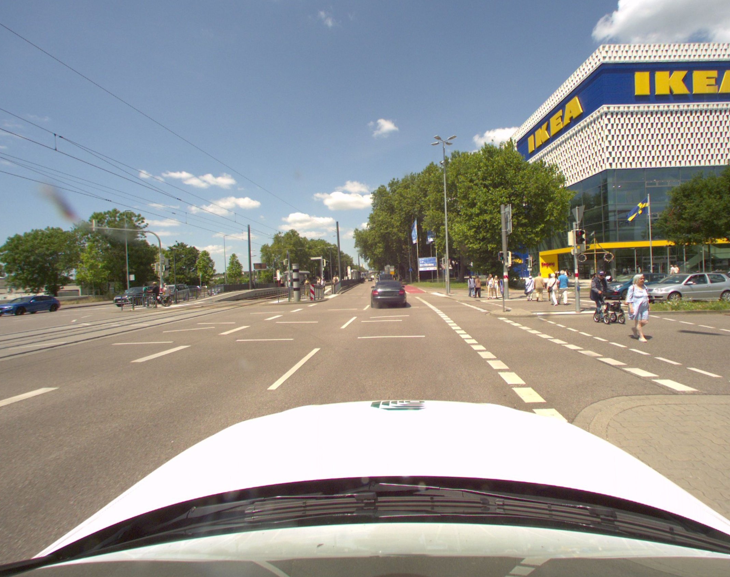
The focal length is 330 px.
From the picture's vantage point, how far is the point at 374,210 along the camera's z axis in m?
65.2

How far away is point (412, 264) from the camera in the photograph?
217 ft

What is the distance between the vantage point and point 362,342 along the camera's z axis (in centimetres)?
770

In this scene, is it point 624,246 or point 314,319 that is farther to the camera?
point 624,246

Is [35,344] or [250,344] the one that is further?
[35,344]

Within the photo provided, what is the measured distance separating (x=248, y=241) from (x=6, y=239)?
156 feet

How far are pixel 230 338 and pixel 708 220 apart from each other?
3716cm

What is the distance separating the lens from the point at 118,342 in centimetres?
916

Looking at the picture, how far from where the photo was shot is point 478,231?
1386 inches

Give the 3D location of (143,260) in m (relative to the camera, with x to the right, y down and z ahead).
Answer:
(-43.11, -5.56, 68.86)

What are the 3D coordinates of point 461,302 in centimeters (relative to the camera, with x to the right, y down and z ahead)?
(559, 79, 1853)

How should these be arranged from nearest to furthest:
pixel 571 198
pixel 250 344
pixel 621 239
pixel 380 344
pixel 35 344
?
1. pixel 380 344
2. pixel 250 344
3. pixel 35 344
4. pixel 571 198
5. pixel 621 239

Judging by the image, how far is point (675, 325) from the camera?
28.1 ft

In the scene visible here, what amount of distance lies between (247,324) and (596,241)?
4163 centimetres

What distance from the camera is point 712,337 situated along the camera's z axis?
691cm

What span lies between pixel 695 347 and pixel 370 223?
6371 centimetres

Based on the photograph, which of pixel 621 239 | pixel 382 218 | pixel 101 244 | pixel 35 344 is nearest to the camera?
pixel 35 344

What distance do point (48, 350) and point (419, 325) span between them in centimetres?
923

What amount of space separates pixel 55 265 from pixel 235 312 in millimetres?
65069

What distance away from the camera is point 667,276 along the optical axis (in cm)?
1491

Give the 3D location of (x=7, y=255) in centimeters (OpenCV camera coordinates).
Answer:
(-5937, -566, 6065)

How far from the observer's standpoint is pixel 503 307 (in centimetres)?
1470

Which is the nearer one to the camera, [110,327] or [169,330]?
[169,330]
